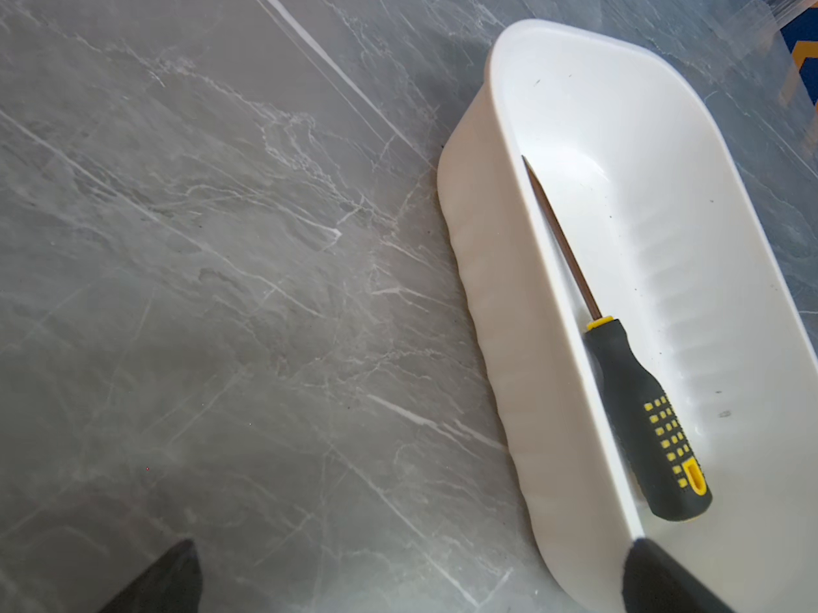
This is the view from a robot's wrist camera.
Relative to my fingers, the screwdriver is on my right.
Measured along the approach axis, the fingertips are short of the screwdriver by 9.5 cm.
